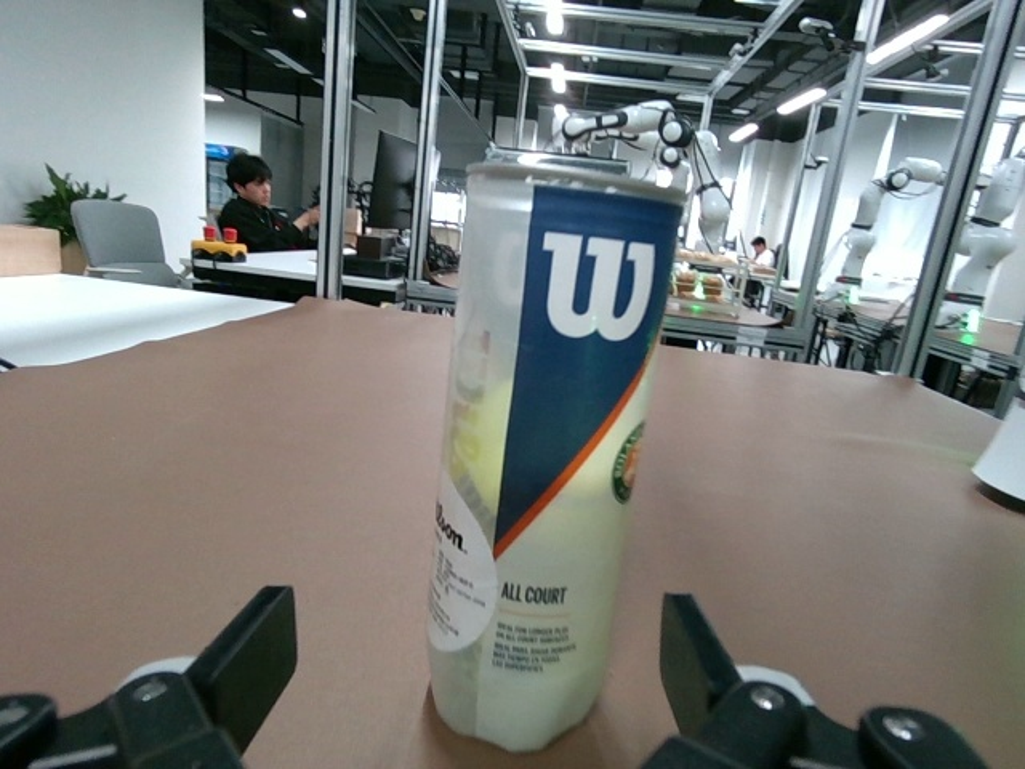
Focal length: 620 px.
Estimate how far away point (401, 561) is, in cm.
36.6
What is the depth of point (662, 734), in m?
0.26
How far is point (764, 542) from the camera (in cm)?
44.1
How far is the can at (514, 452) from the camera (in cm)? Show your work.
Actual size: about 6.9 cm
Edge pixels: (442, 441), (635, 473)
Size in the image = sqrt((635 - 442)^2 + (473 - 441)^2) = 196 px
Distance from the camera = focal length * actual size / size in the image = 620 * 6.9 / 196 = 21.8 cm
